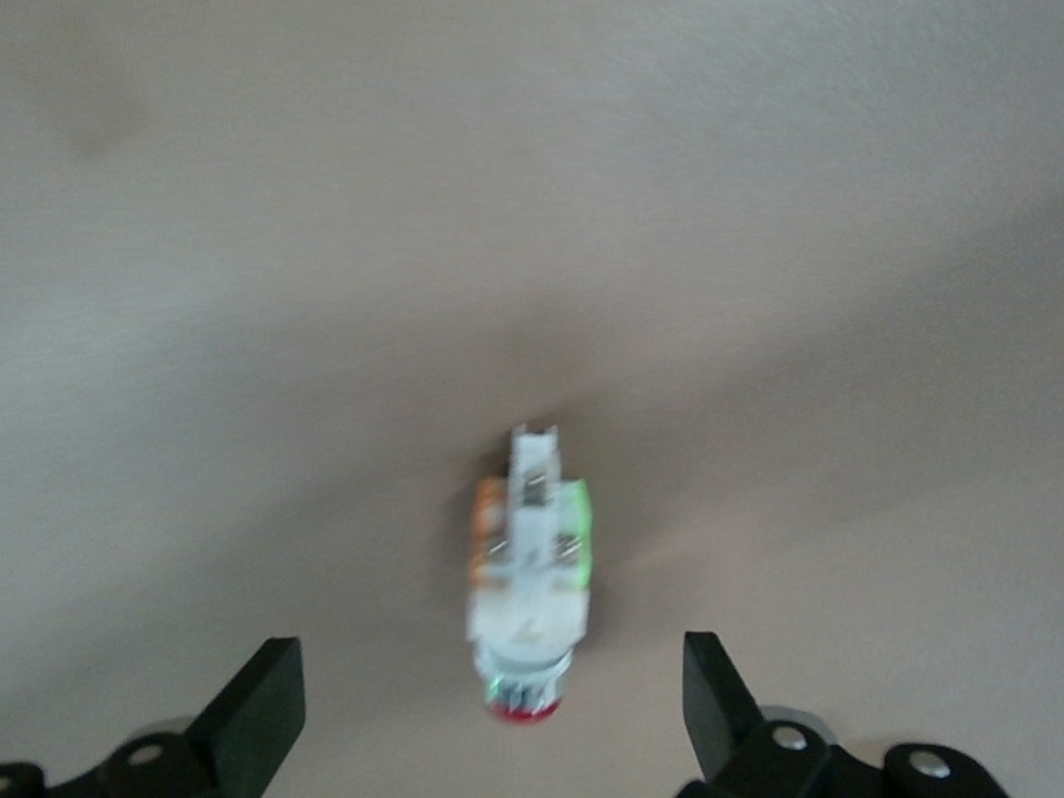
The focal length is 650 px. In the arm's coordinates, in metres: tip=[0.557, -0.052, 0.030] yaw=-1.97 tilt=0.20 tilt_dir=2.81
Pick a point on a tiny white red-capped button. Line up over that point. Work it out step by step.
Tiny white red-capped button: at (527, 584)
Spot straight below the gripper: (498, 628)
Offset right in the picture ≈ 0.008 m
Offset up in the picture ≈ 0.013 m
Picture right, in the arm's axes = (cos(yaw), sin(yaw)) = (cos(-1.97), sin(-1.97)) = (-0.389, -0.921)
Picture up, in the arm's axes = (-sin(yaw), cos(yaw)) = (0.921, -0.389)
Move = offset right × picture right + offset up × picture up = 0.008 × (-0.389, -0.921) + 0.013 × (0.921, -0.389) = (0.009, -0.012) m
New position = tip + move = (0.557, -0.052) + (0.009, -0.012) = (0.566, -0.064) m
Length of the move = √(0.009² + (-0.012)²) = 0.015 m
Lined up to begin with (within 0.02 m)? 0.015 < 0.02, so yes
